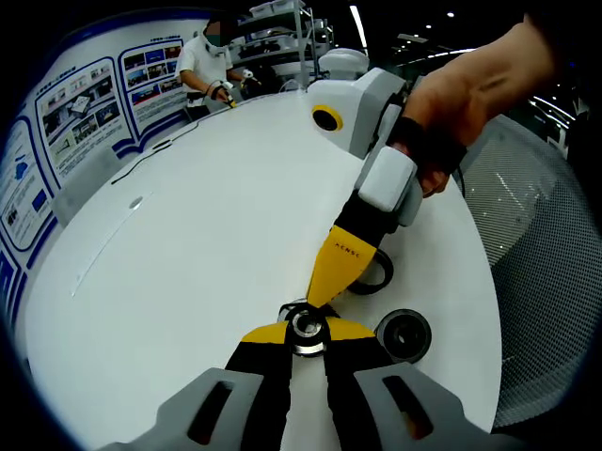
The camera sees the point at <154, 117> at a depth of 147.6 centimetres.
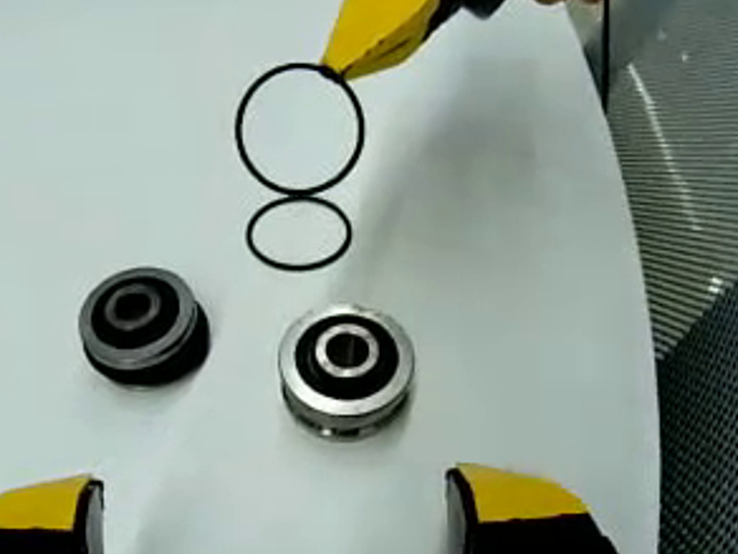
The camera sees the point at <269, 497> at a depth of 14.8 centimetres.
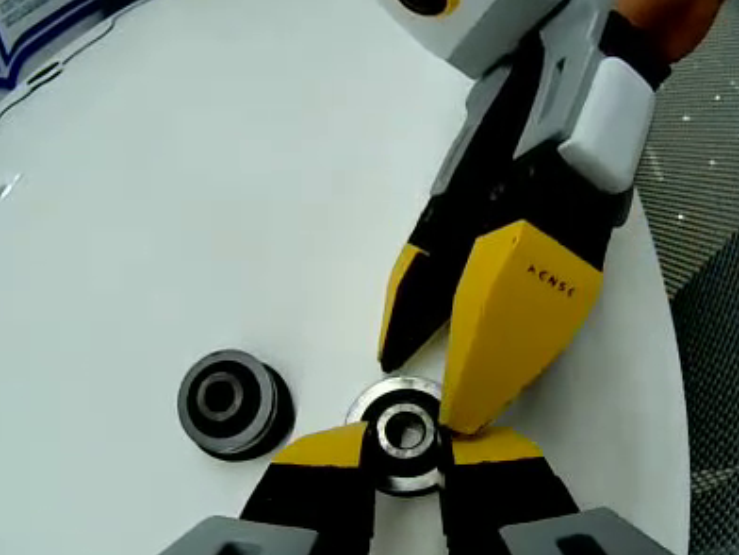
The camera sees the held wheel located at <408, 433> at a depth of 13.2 centimetres.
